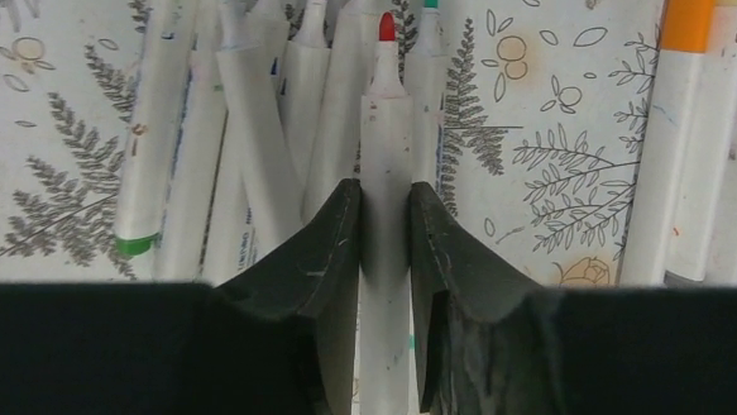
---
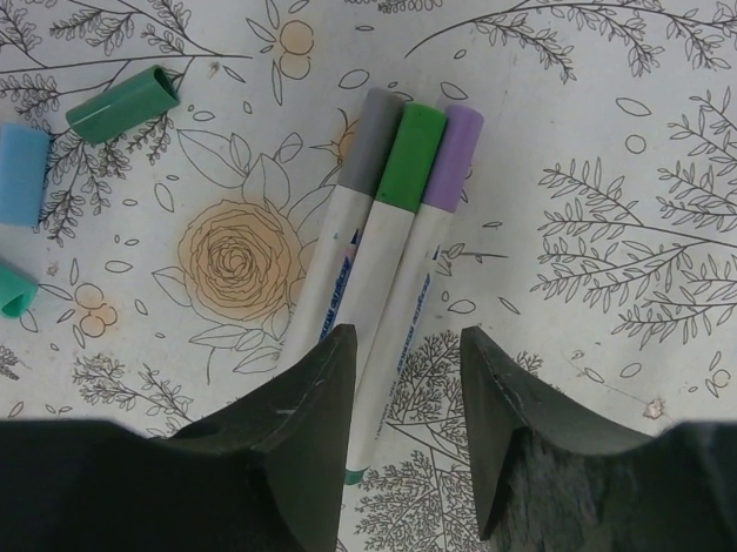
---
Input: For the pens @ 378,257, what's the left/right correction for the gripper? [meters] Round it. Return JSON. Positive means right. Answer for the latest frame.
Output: {"right_m": -0.01}
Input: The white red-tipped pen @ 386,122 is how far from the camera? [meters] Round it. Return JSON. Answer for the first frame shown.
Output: {"result_m": 0.14}
